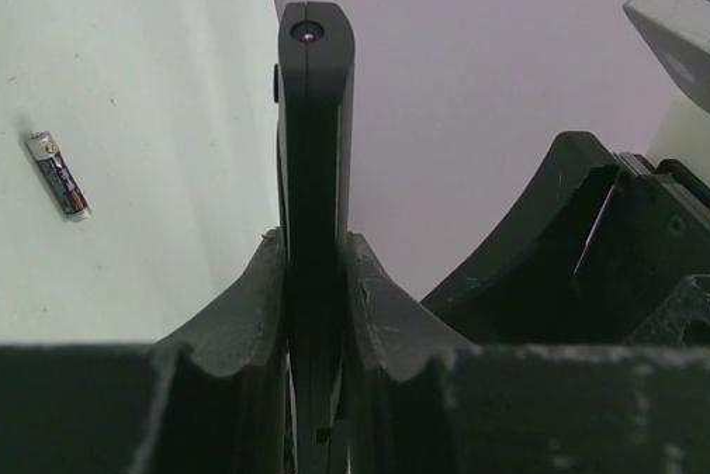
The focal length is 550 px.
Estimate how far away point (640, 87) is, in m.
0.648
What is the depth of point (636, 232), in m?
0.152
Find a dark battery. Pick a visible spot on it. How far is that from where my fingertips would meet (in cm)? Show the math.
Where the fingertips would meet: pixel (318, 223), depth ≈ 14.9 cm
Dark battery: pixel (44, 149), depth ≈ 22.6 cm
Forward = object depth - fingertip depth = 22.6 - 14.9 = 7.7 cm
Right of the fingertips ≈ -11.5 cm
Down from the fingertips ≈ -2.1 cm
Distance = sqrt(forward^2 + right^2 + down^2) = sqrt(7.7^2 + (-11.5)^2 + (-2.1)^2) = 14.0 cm
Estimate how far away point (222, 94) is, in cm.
44.3
